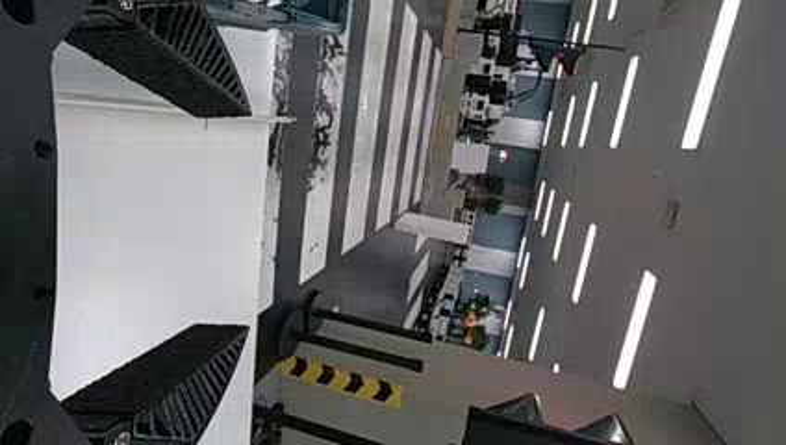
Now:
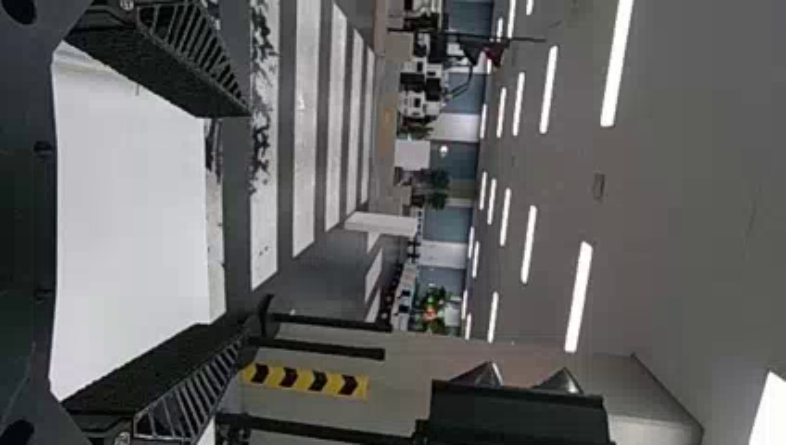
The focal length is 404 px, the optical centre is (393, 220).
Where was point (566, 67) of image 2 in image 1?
[646, 80]
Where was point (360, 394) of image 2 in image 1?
[394, 402]
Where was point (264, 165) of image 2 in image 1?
[322, 164]
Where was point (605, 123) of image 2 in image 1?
[686, 146]
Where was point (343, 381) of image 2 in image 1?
[379, 386]
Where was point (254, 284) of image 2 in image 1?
[302, 279]
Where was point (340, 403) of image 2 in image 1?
[372, 409]
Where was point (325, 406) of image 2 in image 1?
[357, 412]
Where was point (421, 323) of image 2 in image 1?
[461, 328]
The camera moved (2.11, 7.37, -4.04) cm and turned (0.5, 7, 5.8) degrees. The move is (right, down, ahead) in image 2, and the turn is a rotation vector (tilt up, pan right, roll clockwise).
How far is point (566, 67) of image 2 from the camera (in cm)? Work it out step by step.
In image 1: (646, 80)
Lens distortion: small
Without the rotation = (646, 80) rotated by (-0.5, -7, -5.8) degrees = (567, 72)
Parallax in y = 72 − 67 = 5 px, too small to triangulate
Depth by eye ≈ 528.9 cm
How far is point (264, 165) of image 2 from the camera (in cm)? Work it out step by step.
In image 1: (322, 164)
Lens distortion: small
Without the rotation = (322, 164) rotated by (-0.5, -7, -5.8) degrees = (265, 176)
Parallax in y = 176 − 165 = 11 px
Pixels from centre = 176 − 220 = -44 px
Depth = (focal length × move down − pixels from centre × move ahead) ÷ parallax = (404 × 7.37 − (-44) × (-4.04)) ÷ 11 = (2977.48 − 177.76) ÷ 11 = 2799.72 ÷ 11 = 254.5 cm
